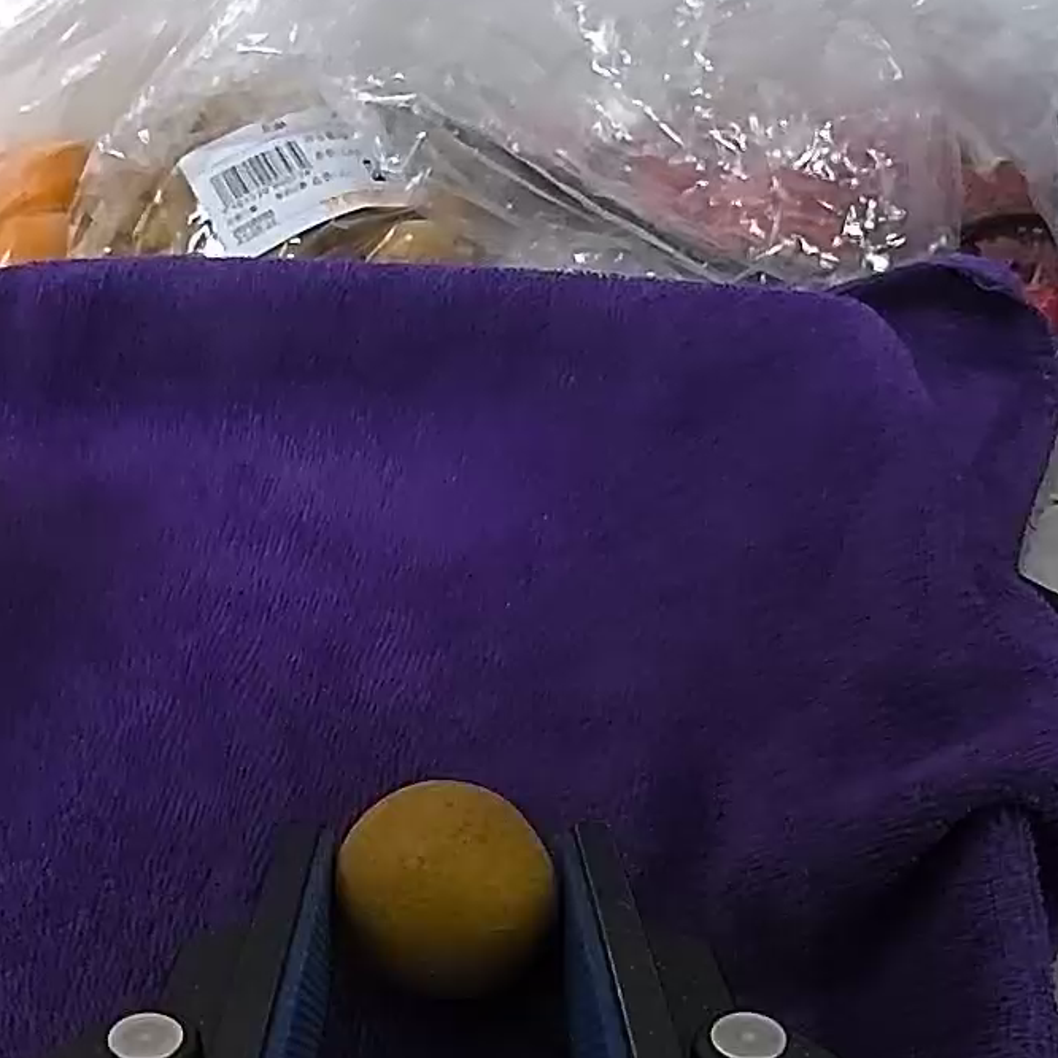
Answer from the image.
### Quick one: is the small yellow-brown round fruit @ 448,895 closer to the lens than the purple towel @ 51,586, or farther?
Closer

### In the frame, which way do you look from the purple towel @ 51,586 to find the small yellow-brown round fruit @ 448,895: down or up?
Down

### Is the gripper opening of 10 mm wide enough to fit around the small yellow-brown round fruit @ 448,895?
No

